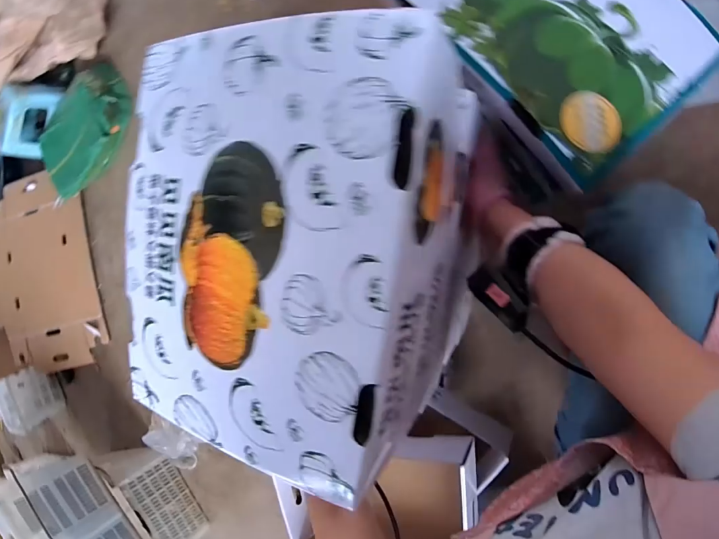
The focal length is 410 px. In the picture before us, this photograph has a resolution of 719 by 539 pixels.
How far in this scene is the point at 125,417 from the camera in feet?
4.28

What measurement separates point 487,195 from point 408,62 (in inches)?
9.30

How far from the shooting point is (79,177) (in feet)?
3.25

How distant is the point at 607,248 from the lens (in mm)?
305

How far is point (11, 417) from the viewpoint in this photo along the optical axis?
125.2 cm

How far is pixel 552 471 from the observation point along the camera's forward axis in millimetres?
234

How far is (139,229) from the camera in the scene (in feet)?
1.06

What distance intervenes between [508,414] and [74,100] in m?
1.45

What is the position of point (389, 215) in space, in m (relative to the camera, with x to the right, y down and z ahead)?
(0.017, -0.031, 0.237)

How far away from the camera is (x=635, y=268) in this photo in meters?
0.28

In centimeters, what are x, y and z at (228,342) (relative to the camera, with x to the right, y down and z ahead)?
(-9.7, 5.5, 29.5)

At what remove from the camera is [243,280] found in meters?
0.28

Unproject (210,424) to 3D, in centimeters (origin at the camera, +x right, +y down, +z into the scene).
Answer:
(-12.7, 13.3, 32.1)

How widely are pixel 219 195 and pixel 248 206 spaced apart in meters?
0.03

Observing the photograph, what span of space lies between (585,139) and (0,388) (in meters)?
2.06

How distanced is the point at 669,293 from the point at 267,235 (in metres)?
0.31

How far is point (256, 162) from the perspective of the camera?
267 mm

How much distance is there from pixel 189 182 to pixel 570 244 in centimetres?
32.4
